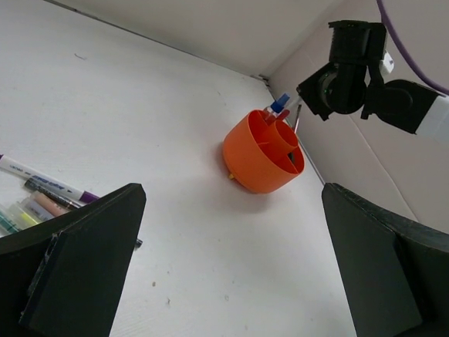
What's the approach-axis offset to the orange tub at (256, 147) from the fingertips? Round it. Answer in a sentence.
I'd say 0.25 meters.
Where's the orange tub at (256, 147) relative to the claw, left or right? Answer in a sentence.
I'm going with right.
